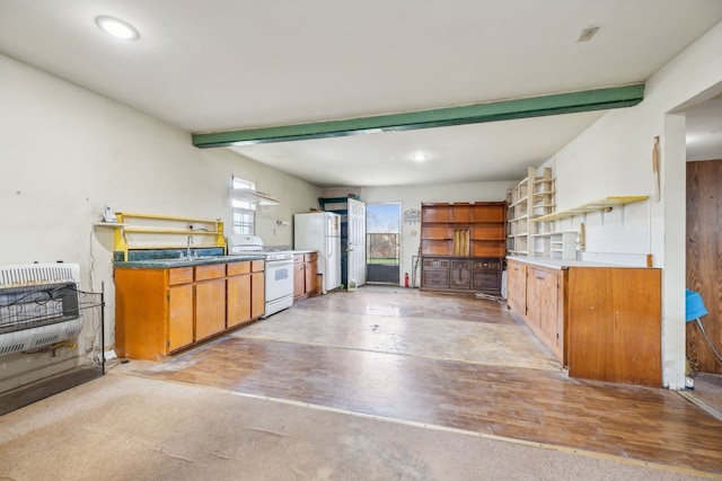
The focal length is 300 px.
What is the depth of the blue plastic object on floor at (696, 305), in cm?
244.3
